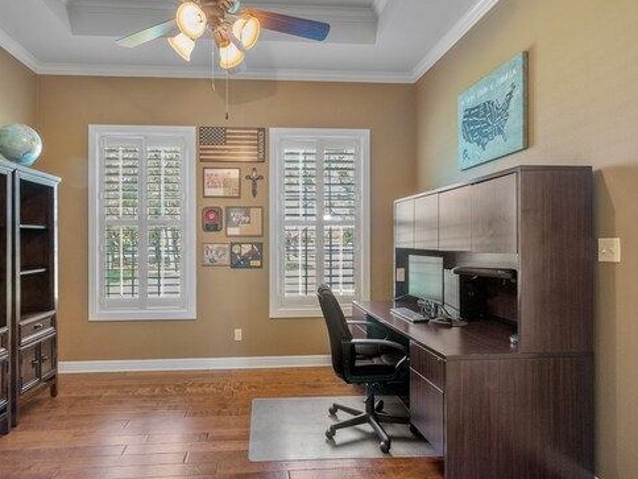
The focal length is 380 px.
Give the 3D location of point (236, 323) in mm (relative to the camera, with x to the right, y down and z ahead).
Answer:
(-872, 879, 3820)

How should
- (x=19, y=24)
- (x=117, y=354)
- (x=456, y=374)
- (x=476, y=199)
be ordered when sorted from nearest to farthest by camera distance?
(x=456, y=374)
(x=476, y=199)
(x=19, y=24)
(x=117, y=354)

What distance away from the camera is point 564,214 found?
6.58 ft

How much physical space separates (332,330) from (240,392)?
1304 millimetres

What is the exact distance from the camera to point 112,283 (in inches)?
141

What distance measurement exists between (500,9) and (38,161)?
4178 mm

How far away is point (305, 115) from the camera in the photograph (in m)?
3.98

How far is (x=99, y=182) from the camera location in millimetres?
3581

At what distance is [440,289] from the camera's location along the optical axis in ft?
9.95

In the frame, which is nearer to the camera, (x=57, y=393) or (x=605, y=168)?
(x=605, y=168)

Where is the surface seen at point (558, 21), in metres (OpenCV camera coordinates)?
(1.33, -1.23, 2.31)

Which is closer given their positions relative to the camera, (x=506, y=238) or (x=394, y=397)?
(x=506, y=238)

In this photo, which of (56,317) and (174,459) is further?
(56,317)

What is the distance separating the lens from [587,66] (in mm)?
2130

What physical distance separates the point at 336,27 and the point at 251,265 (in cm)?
235

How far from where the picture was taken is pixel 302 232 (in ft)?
13.0

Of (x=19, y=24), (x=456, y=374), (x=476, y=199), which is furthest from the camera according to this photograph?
(x=19, y=24)

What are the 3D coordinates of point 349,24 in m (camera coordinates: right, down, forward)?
(0.25, -1.89, 3.39)

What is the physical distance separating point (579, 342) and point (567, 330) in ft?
0.29

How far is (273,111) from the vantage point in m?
3.90

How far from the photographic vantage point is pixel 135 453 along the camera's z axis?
88.2 inches

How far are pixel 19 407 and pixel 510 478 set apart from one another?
10.7ft

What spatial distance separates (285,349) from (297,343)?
0.14 meters
